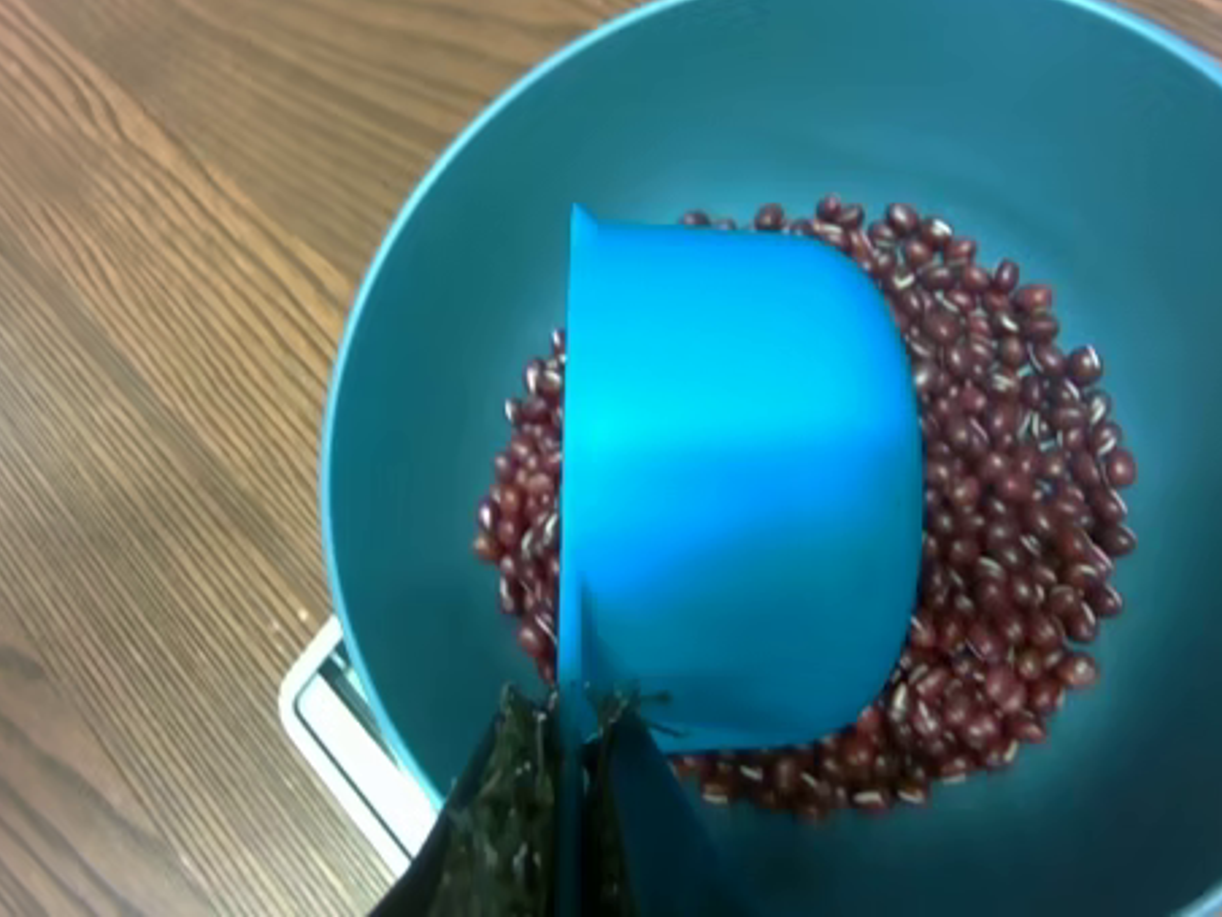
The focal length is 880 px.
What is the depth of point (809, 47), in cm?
16.7
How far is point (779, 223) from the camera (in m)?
0.20
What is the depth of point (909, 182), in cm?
19.0
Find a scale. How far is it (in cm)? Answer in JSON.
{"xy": [323, 701], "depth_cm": 24.3}
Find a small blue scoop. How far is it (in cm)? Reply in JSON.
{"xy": [739, 420], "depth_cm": 10.6}
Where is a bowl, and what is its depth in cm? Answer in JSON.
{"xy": [950, 87], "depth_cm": 16.6}
